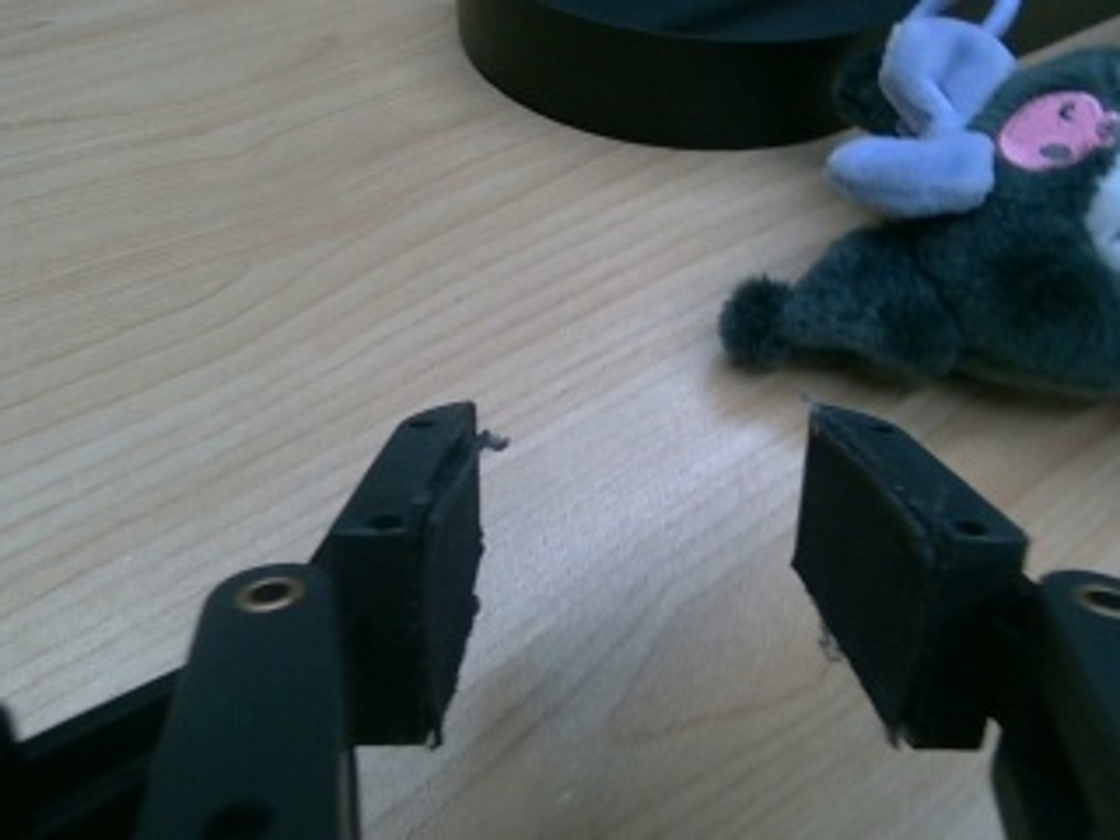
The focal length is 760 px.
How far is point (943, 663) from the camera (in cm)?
7.2
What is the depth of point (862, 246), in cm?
14.8
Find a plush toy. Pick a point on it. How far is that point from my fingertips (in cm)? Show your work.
Where the fingertips would meet: pixel (639, 463), depth ≈ 11.2 cm
Plush toy: pixel (1069, 180), depth ≈ 13.1 cm
Forward = object depth - fingertip depth = 13.1 - 11.2 = 1.9 cm
Right of the fingertips ≈ 7.7 cm
Down from the fingertips ≈ -4.8 cm
Total distance = √(forward² + right² + down²) = √(1.9² + 7.7² + (-4.8)²) = 9.3 cm
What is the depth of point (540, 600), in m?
0.128
